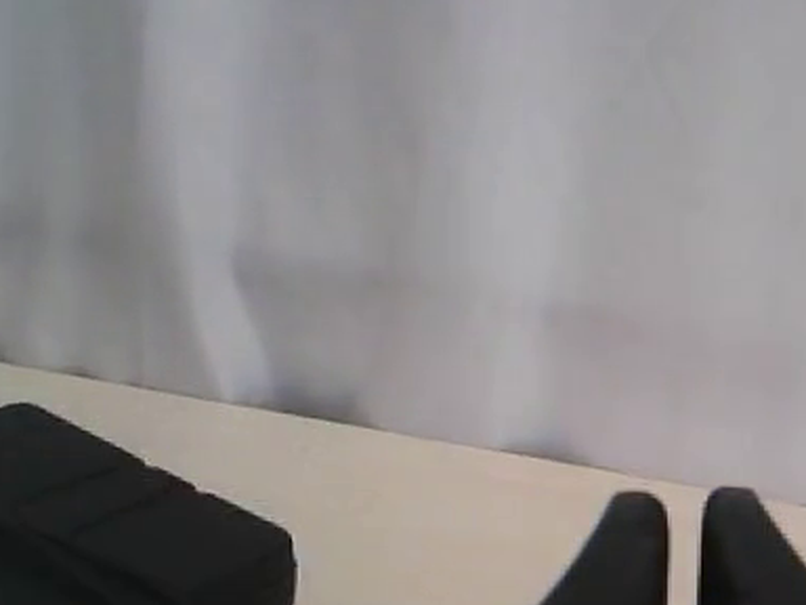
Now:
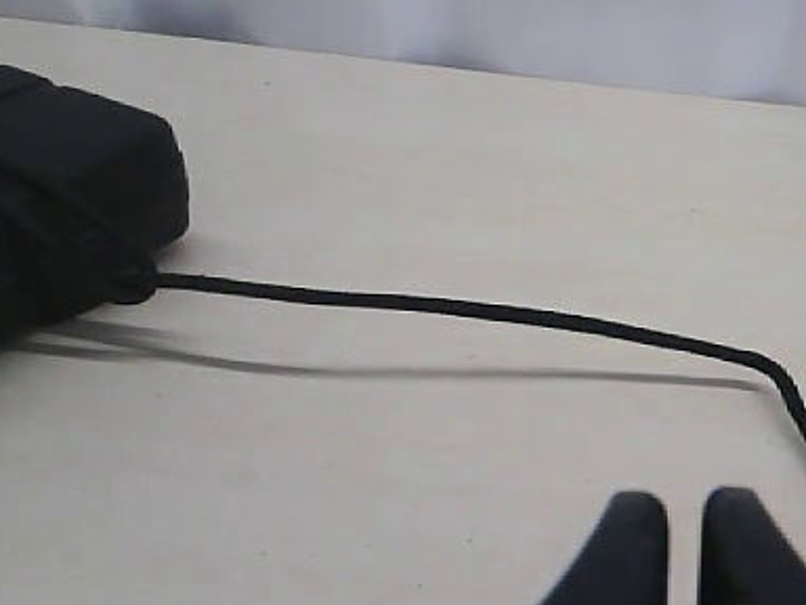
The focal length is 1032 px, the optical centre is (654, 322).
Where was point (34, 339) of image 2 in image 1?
out of view
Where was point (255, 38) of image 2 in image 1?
[373, 422]
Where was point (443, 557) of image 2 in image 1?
out of view
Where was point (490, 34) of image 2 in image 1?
[583, 431]
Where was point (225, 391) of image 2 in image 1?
out of view
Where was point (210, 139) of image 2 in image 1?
[319, 526]
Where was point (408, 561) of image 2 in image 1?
out of view
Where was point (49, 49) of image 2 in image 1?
[190, 424]
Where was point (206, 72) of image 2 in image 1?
[324, 454]
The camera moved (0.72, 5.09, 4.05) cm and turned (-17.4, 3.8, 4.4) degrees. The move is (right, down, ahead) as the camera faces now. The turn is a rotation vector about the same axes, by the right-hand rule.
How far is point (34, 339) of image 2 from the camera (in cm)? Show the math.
Match in image 1: out of view, so can't triangulate
Estimated depth ≈ 42.4 cm
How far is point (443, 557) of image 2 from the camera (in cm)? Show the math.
Match in image 1: out of view, so can't triangulate
Estimated depth ≈ 35.6 cm
